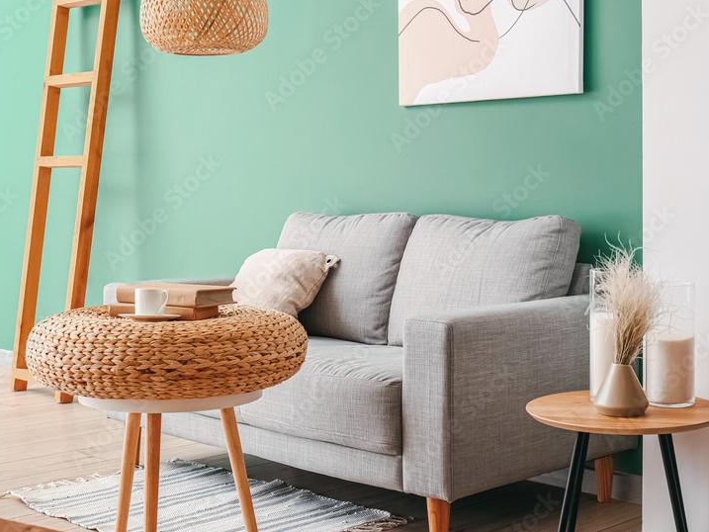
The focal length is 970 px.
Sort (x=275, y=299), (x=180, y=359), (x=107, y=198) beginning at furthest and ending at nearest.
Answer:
(x=107, y=198), (x=275, y=299), (x=180, y=359)

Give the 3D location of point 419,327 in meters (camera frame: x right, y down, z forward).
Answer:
(0.16, 0.15, 2.43)

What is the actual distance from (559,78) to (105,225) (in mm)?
2754

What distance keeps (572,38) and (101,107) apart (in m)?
2.56

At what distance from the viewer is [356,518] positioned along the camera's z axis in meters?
2.80

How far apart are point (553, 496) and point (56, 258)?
10.6 ft

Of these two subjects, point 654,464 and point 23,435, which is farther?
point 23,435

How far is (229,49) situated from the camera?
319cm

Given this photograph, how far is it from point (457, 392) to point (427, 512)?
505 millimetres

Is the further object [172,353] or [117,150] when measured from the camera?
[117,150]

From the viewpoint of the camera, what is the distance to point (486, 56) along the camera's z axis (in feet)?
10.8

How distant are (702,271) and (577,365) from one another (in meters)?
0.59

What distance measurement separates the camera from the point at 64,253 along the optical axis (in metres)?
5.19

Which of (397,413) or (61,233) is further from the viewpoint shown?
(61,233)

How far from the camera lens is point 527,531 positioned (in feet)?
8.86

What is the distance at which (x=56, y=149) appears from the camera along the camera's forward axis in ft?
17.3

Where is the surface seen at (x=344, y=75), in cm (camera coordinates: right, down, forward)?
(-4, -75, 383)

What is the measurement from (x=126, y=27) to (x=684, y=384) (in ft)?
11.6

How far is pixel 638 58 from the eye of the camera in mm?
2919

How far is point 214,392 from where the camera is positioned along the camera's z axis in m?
1.81

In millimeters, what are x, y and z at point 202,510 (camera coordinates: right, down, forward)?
(-449, 722, 2897)

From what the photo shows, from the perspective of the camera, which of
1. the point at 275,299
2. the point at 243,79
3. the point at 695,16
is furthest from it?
the point at 243,79

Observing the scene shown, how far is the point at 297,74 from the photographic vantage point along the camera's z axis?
4028 millimetres
